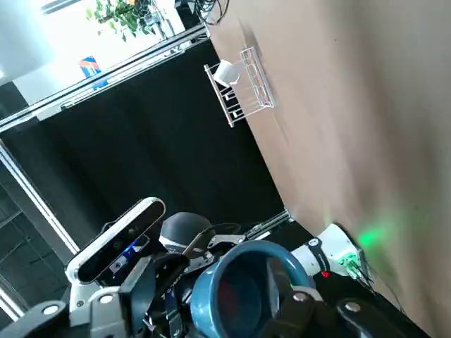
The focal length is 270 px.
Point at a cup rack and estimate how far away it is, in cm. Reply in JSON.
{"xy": [252, 86], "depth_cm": 113.1}
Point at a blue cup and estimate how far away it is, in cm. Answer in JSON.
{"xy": [229, 304], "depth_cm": 18.4}
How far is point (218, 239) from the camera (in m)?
0.262
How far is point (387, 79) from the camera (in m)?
0.486
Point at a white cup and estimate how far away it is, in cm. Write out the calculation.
Position in the image: (226, 75)
Opposite edges: (222, 85), (232, 64)
Span in the image = √((232 - 222)² + (85 - 64)²) = 23 px
True span ≈ 7.9 cm
Depth = focal length × true span / span in the image = 270 × 7.9 / 23 = 92.7 cm
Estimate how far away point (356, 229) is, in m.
0.910
